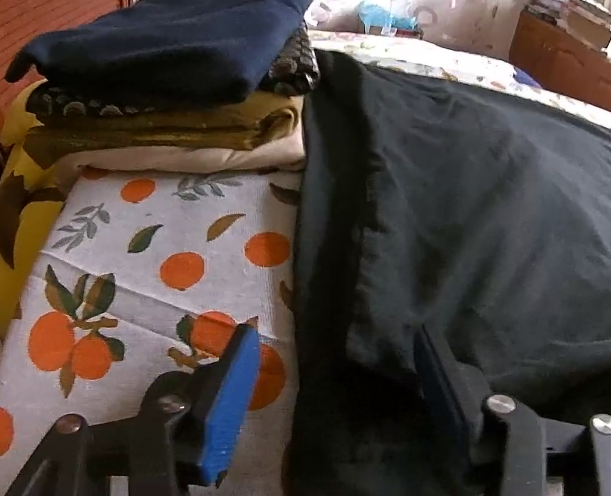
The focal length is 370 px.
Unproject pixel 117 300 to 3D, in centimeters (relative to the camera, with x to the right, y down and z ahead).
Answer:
(-7.7, 2.1, 13.7)

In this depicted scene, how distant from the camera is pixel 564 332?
0.429 feet

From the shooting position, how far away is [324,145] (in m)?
0.205

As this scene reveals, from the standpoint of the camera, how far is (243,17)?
0.180 meters

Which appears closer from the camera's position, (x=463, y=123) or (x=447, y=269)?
(x=447, y=269)

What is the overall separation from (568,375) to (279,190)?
0.522 ft

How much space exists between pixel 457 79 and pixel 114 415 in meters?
0.404

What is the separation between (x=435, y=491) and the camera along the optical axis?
94 mm

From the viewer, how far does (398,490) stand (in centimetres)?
9.4

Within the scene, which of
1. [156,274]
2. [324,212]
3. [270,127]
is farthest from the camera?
[270,127]

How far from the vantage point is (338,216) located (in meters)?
0.168

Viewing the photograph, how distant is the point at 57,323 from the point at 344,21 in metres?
2.061

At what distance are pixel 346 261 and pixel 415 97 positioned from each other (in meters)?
0.178

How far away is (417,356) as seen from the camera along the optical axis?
0.104 m

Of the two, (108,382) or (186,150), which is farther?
(186,150)

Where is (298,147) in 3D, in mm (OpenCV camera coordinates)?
(-4, -54, 196)

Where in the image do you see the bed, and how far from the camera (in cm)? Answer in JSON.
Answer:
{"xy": [154, 261], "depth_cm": 15.2}

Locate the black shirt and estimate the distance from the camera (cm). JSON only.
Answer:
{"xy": [495, 213], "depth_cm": 17.5}

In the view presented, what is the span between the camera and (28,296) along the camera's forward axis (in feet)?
0.429
